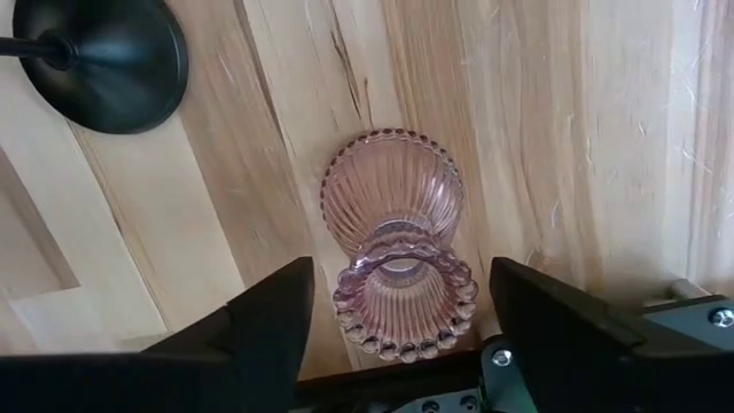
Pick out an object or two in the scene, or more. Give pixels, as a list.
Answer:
- pale pink glass holder (395, 248)

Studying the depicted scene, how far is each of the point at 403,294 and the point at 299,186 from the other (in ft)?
0.302

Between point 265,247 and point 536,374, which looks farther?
point 265,247

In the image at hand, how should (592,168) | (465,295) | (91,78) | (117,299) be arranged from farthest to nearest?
(117,299), (592,168), (91,78), (465,295)

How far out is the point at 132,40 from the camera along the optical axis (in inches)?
6.36

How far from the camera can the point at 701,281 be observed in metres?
0.204

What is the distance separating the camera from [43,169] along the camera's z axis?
190mm

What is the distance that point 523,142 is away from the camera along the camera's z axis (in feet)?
0.597

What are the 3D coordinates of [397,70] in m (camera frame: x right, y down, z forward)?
(0.015, -0.062, 0.173)

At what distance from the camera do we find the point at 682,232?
19.5 centimetres

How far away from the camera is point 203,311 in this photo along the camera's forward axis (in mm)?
216

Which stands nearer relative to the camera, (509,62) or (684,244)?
(509,62)

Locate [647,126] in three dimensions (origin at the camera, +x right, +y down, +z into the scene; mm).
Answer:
(135, -37, 178)

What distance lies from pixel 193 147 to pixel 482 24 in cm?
14.7

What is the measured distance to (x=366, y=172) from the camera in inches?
6.36

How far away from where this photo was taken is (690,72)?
17.1 cm
